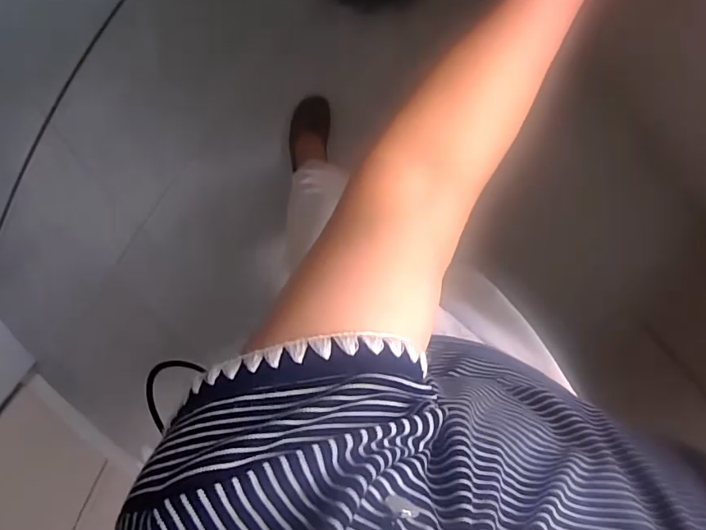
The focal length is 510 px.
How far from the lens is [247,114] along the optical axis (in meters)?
1.154

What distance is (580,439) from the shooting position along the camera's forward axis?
0.234 meters

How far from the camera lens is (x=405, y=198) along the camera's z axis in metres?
0.263

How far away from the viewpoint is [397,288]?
0.228 meters

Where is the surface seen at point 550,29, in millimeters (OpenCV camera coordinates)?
(132, -162, 300)

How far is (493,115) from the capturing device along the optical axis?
293 mm

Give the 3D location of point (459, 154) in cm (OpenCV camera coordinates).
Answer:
(6.2, -6.4, 28.5)

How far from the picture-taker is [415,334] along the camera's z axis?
0.713 feet

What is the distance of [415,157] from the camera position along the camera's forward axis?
27.4 centimetres

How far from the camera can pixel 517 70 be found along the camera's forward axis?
29.3 cm

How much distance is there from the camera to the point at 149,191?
46.53 inches

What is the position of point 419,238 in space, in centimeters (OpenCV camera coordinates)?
(3.4, -1.4, 25.1)
